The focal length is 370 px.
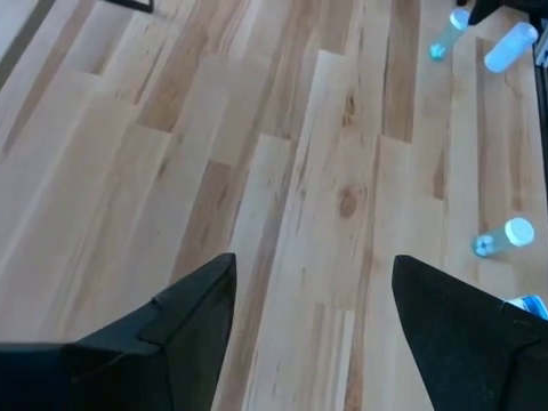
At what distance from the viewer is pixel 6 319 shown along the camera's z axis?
307 millimetres

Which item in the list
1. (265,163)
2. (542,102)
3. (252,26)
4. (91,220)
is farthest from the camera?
(542,102)

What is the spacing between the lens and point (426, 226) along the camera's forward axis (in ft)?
1.308

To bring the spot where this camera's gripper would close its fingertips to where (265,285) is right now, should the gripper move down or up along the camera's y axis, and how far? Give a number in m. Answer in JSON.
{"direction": "down", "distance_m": 0.056}

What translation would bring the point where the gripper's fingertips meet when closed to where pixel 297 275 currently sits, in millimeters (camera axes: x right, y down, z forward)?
(9, 48, 249)

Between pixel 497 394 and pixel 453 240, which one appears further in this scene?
pixel 453 240

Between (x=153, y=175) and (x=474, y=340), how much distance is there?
13.66 inches

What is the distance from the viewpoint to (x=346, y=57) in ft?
1.541

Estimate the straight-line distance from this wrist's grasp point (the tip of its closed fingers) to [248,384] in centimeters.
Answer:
25.0

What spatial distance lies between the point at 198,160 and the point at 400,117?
0.249 metres

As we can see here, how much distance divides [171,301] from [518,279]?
43.5 cm

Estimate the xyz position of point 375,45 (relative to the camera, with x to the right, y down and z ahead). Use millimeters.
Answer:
(134, -213, 485)

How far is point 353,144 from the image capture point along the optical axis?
423 millimetres

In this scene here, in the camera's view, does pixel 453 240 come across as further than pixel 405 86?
No

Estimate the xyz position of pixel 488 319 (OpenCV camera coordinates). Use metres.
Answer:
(0.039, 0.021, 0.065)

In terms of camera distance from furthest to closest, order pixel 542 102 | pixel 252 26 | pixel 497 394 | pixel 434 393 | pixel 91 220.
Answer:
1. pixel 542 102
2. pixel 252 26
3. pixel 91 220
4. pixel 434 393
5. pixel 497 394

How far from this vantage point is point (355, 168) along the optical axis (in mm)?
412

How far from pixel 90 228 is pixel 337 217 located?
0.238 meters

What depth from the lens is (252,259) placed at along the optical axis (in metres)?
0.357

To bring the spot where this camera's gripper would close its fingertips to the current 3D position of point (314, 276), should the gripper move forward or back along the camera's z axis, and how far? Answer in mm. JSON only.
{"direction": "forward", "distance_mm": 251}

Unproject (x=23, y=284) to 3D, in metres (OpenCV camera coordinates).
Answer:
(-0.212, 0.067, 0.318)

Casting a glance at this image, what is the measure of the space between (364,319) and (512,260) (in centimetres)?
19.1

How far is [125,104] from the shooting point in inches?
15.53

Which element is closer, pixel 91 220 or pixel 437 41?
pixel 91 220

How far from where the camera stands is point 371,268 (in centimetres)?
37.2

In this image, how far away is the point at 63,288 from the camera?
1.056 feet

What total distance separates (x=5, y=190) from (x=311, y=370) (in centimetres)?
32.3
